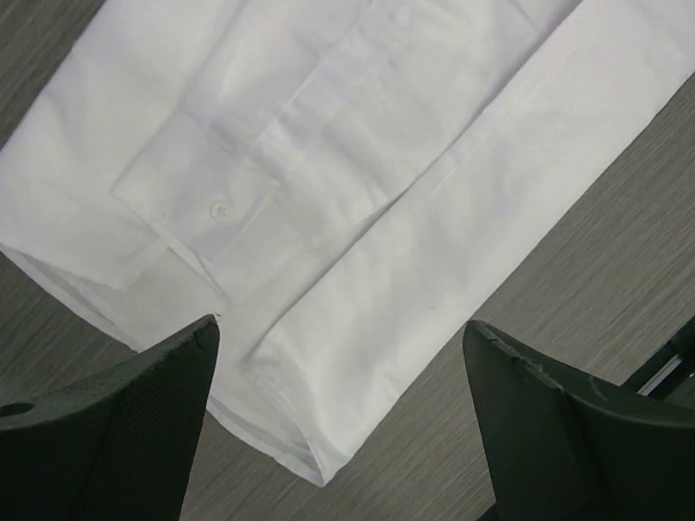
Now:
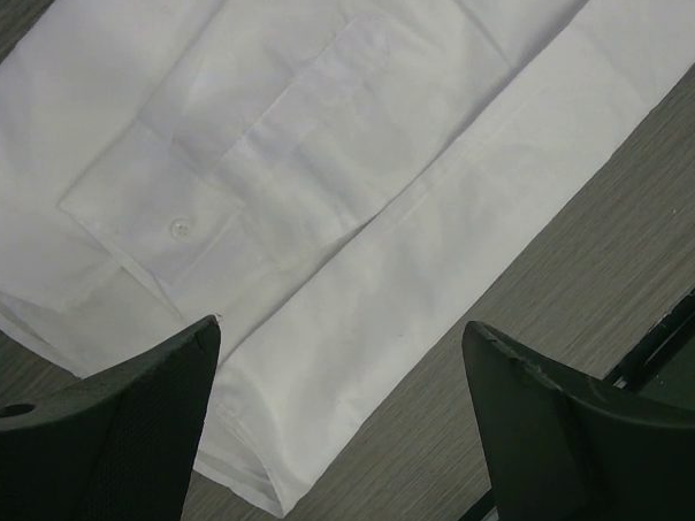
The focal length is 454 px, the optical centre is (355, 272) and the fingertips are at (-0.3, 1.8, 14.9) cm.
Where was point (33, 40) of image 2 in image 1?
[86, 42]
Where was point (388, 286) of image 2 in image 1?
[419, 261]
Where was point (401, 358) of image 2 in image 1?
[435, 332]
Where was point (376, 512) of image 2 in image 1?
[417, 486]
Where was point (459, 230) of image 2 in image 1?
[490, 202]
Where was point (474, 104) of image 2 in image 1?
[502, 73]
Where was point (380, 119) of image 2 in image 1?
[406, 94]
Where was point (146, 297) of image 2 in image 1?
[191, 274]
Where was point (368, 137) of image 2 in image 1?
[395, 113]
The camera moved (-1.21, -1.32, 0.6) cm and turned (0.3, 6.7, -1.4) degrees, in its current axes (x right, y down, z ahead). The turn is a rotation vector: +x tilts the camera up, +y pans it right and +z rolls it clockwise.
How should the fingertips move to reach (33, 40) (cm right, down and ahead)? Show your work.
Match in image 1: (86, 42)
Lens distortion: small
Corrected for the turn = (86, 42) rotated by (-0.3, -6.7, 1.4) degrees = (16, 19)
Disparity in y = 19 - 40 = -21 px
Pixels from centre = 19 - 272 = -253 px
Depth = (focal length * move down - pixels from centre * move ahead) / disparity = (454 * (-1.32) - (-253) * 0.6) / (-21) = (-599.28 - (-151.8)) / (-21) = -447.48 / (-21) = 21.3 cm
Right of the camera ≈ -15.3 cm
Down from the camera ≈ -11.1 cm
Offset = (right, down, depth) - fingertips = (-15.3, -11.1, 21.3) - (-0.3, 1.8, 14.9) = (-15.0, -12.9, 6.4) cm
Would the fingertips close on that exact spot? no
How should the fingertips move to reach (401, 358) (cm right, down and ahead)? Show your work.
Match in image 1: (435, 332)
Lens distortion: small
Corrected for the turn = (435, 332) rotated by (-0.3, -6.7, 1.4) degrees = (380, 335)
Disparity in y = 335 - 358 = -23 px
Pixels from centre = 335 - 272 = 63 px
Depth = (focal length * move down - pixels from centre * move ahead) / disparity = (454 * (-1.32) - 63 * 0.6) / (-23) = (-599.28 - 37.8) / (-23) = -637.08 / (-23) = 27.7 cm
Right of the camera = (x - centre x) * depth / focal length = (401 - 355) * 27.7 / 454 = 2.8 cm
Down from the camera = (y - centre y) * depth / focal length = (358 - 272) * 27.7 / 454 = 5.2 cm
Offset = (right, down, depth) - fingertips = (2.8, 5.2, 27.7) - (-0.3, 1.8, 14.9) = (3.1, 3.4, 12.8) cm
Would the fingertips close on that exact spot? no
